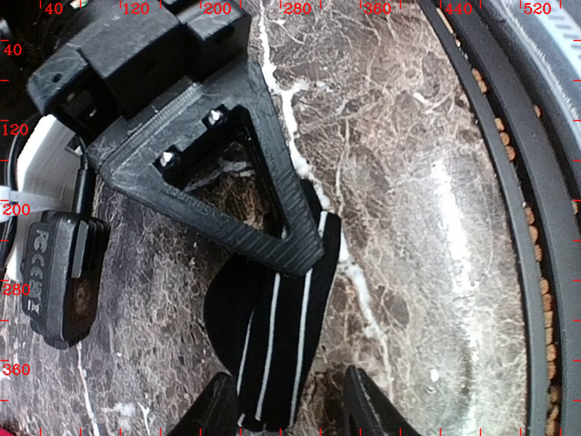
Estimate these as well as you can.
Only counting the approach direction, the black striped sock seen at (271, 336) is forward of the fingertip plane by 1.0 inches.
